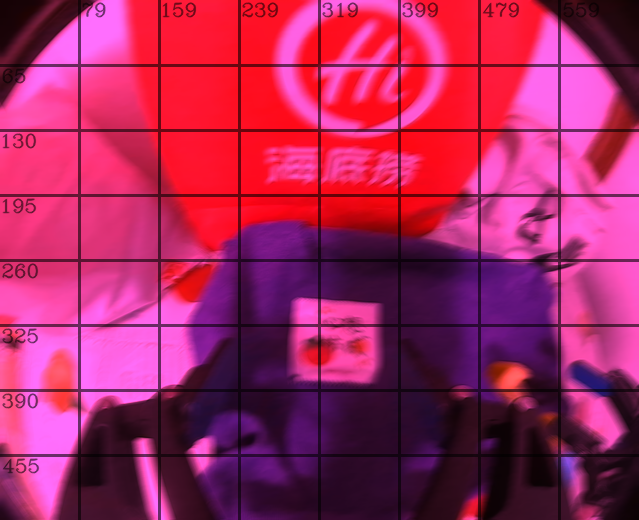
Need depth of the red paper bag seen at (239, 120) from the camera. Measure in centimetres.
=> 10.2
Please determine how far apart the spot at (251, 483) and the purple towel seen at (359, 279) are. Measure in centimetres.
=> 16.8
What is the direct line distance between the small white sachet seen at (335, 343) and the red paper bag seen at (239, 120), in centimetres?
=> 15.4
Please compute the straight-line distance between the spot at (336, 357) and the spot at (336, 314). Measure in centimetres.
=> 3.2
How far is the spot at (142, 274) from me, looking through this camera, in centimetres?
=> 15.0
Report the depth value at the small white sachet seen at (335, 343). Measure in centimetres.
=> 17.1
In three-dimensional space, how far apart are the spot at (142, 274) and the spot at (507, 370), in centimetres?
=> 28.0
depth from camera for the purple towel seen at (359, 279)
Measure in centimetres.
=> 19.8
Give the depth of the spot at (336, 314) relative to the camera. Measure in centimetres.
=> 18.2
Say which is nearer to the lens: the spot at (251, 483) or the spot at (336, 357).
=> spot at (251, 483)
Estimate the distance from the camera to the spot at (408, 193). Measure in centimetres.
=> 16.4
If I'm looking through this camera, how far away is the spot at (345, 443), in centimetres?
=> 14.0
